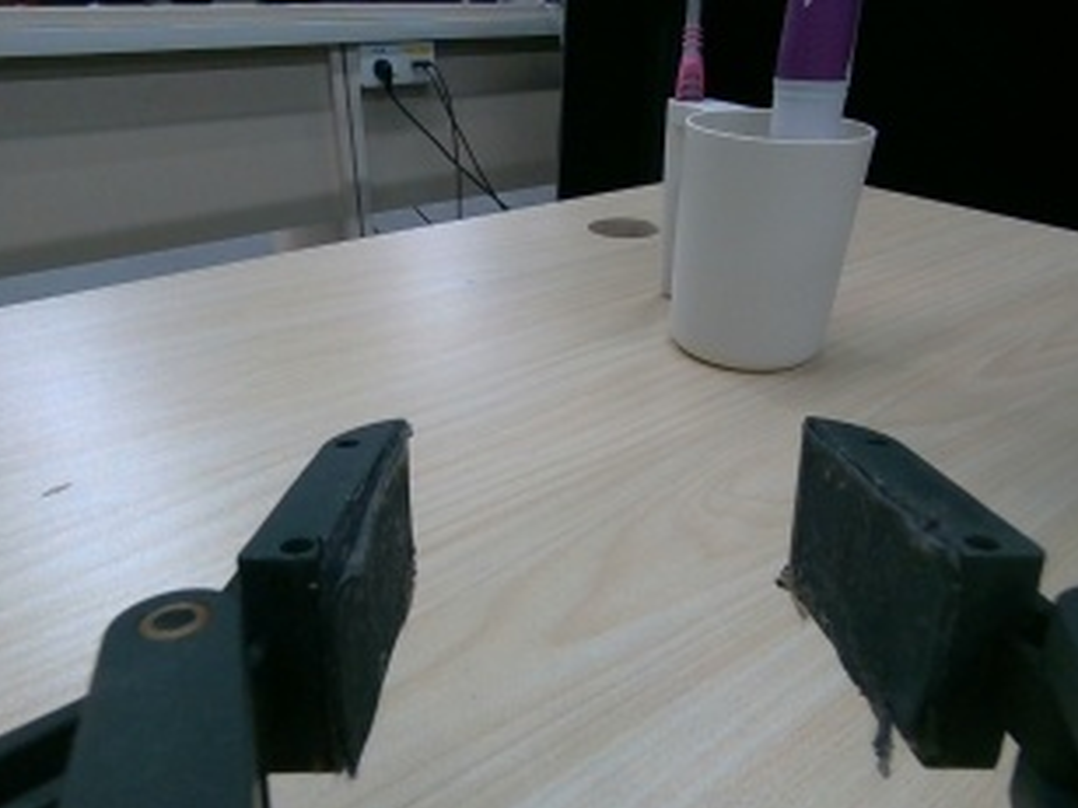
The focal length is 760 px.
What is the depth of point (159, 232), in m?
1.409
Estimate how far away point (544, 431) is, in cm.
28.2
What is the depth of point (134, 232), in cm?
138.1
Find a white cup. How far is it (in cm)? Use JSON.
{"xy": [771, 190], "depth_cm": 28.4}
